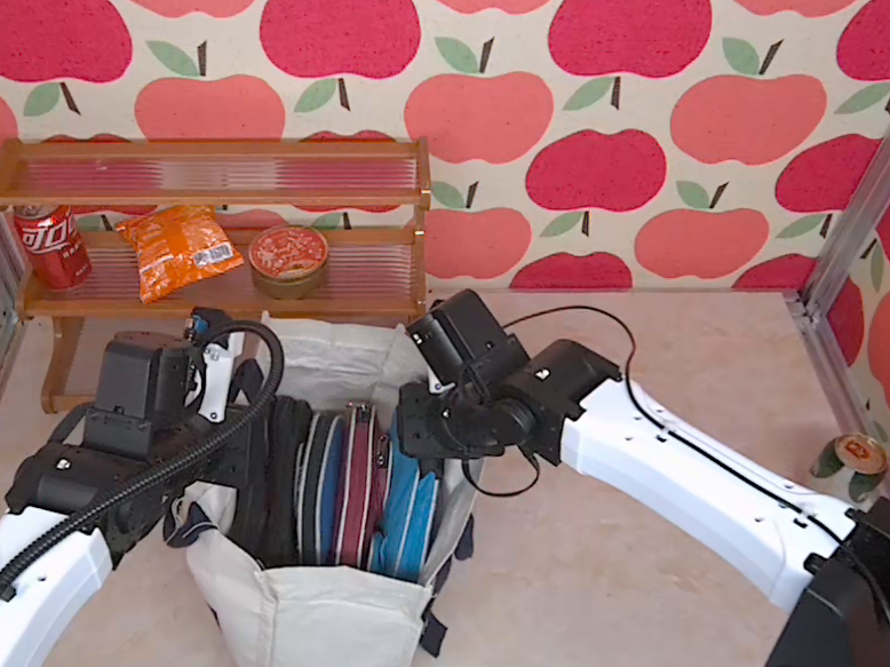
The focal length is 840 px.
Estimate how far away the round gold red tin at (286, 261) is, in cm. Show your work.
Actual size ≈ 10.0 cm
Edges: (245, 261), (328, 261)
Size in the image = 328 − 245 = 83 px
Depth = focal length × actual size / size in the image = 840 × 10.0 / 83 = 101.2 cm
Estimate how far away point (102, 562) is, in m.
0.53
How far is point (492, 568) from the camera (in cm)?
95.3
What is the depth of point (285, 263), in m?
1.00
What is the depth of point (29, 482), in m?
0.53
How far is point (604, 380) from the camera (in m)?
0.59
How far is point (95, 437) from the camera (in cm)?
59.3
